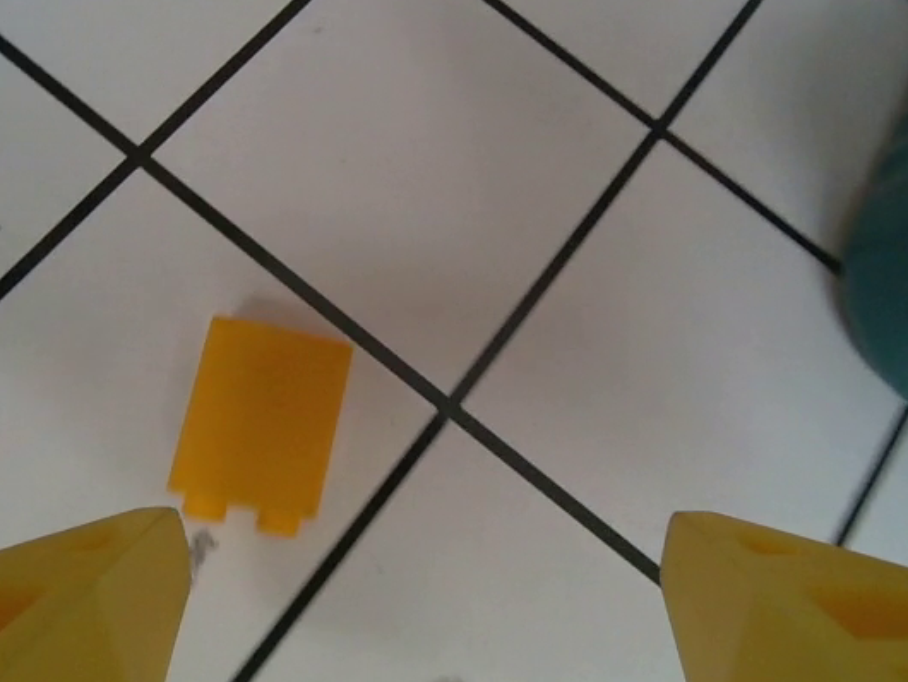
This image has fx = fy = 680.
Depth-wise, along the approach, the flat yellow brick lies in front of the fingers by five centimetres.
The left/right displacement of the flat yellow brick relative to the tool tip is three centimetres left.
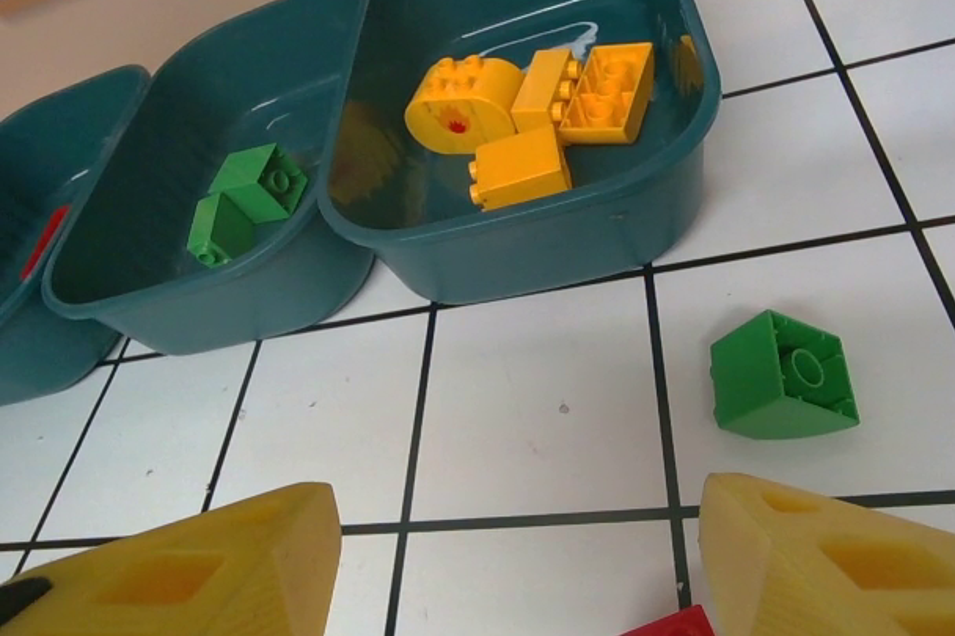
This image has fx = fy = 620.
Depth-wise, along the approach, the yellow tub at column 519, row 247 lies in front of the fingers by fifteen centimetres.
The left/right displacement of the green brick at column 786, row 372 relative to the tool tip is nine centimetres right.
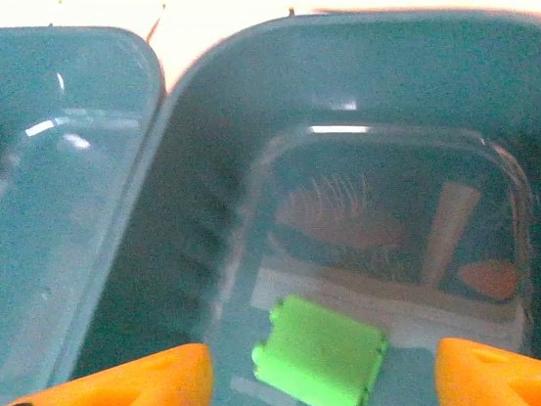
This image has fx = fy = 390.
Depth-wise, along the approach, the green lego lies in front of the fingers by three centimetres.
